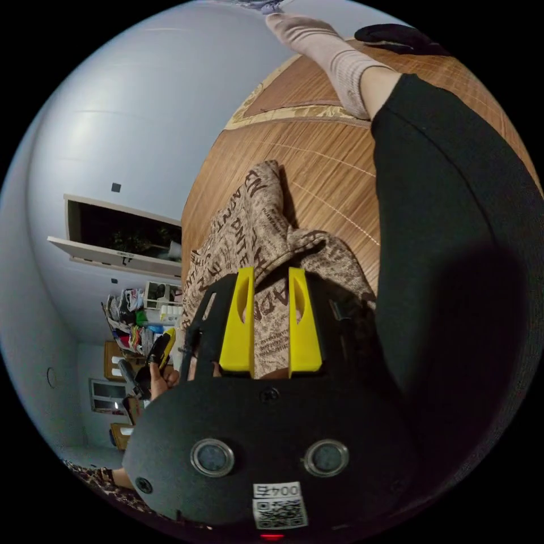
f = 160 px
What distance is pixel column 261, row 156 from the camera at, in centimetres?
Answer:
38.4
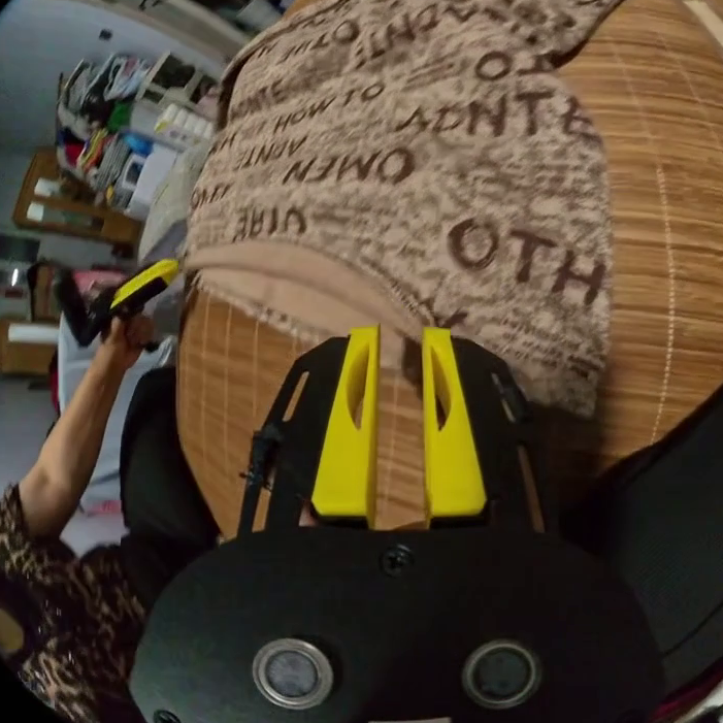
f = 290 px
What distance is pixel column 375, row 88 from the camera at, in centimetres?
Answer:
26.5
